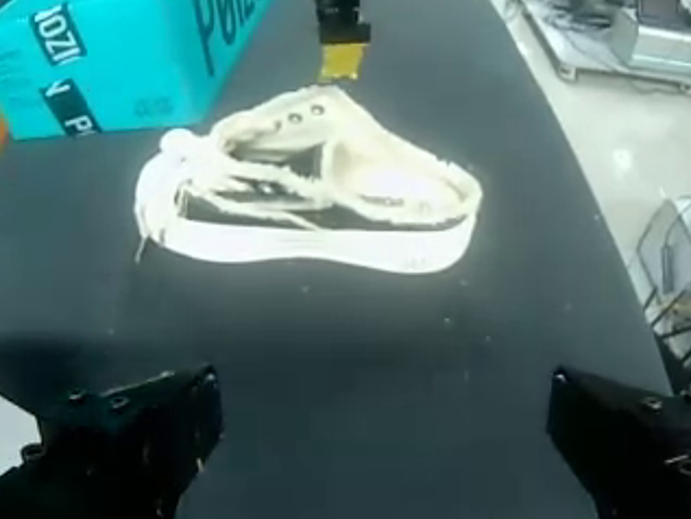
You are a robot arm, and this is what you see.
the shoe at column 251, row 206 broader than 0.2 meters no
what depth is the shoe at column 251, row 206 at I'd say 29.2 centimeters.
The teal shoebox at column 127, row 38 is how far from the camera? It's roughly 35.9 centimeters from the lens.
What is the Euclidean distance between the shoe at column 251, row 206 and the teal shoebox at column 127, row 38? The distance is about 22.2 centimeters.
